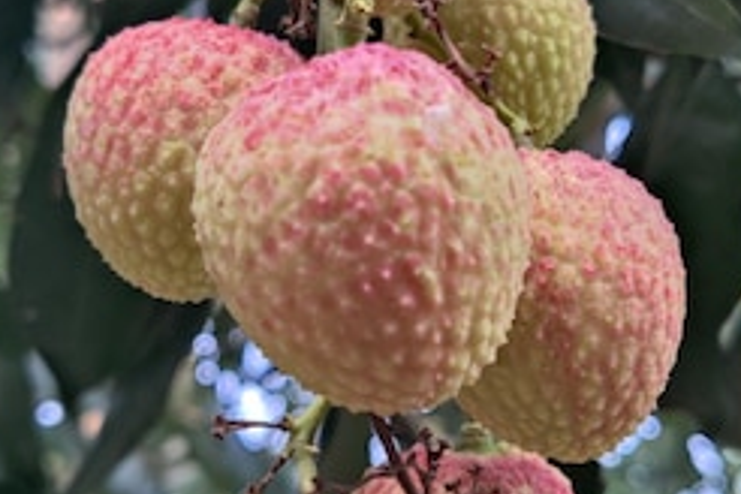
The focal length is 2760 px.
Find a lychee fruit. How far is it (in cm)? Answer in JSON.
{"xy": [365, 227], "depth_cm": 26.1}
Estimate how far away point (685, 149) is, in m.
0.396
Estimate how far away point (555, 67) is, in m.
0.312
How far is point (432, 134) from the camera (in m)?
0.263
